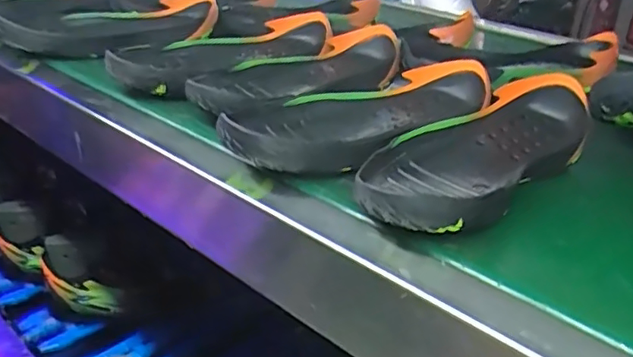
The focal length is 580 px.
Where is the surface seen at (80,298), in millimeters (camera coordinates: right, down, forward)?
(-359, 183, 886)

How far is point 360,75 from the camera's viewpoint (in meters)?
0.641

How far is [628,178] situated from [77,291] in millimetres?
762

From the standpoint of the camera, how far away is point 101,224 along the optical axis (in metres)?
0.962

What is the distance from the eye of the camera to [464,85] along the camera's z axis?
22.42 inches

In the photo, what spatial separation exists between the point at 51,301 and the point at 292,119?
67.5cm

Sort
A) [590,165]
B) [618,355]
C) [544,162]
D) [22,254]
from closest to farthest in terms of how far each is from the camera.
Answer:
[618,355], [544,162], [590,165], [22,254]

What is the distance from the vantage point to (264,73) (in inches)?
25.30

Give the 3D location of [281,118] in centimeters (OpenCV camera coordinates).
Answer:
(-3.1, -5.2, 51.4)

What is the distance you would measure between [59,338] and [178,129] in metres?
0.531

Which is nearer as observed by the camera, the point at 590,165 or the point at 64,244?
the point at 590,165

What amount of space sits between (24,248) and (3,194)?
0.175 metres

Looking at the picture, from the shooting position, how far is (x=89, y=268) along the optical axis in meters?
0.871

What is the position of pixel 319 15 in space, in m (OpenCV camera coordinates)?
(0.004, -0.201, 0.721)

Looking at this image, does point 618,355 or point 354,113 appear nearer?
point 618,355

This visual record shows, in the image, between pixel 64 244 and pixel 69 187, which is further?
pixel 69 187

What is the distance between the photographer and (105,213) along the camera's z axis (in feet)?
3.215

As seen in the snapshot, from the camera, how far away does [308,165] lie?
1.478 ft

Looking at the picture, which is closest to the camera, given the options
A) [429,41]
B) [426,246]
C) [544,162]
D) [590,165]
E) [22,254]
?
[426,246]

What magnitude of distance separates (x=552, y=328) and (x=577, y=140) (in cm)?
21.7

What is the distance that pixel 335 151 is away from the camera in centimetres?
45.5

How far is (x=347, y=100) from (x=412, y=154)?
0.113 meters

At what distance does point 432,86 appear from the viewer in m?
0.576
